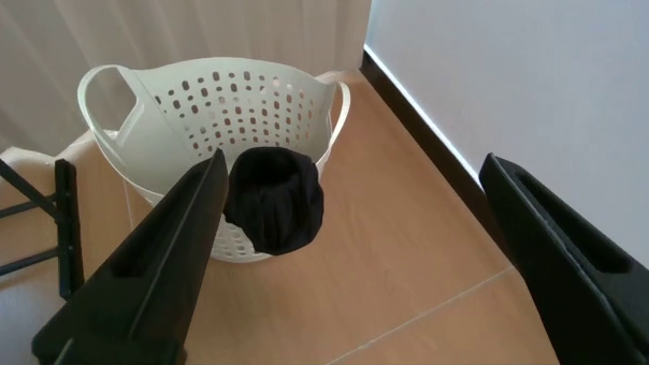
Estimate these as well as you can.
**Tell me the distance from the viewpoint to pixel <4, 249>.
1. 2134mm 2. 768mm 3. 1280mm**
2. 768mm

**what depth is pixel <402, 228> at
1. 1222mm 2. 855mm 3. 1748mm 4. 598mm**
2. 855mm

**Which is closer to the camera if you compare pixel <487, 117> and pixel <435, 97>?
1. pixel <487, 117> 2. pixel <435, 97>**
1. pixel <487, 117>

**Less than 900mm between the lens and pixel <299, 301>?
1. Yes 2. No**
1. Yes

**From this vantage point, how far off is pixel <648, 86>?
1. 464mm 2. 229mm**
1. 464mm

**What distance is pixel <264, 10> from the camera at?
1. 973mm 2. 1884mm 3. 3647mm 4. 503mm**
1. 973mm

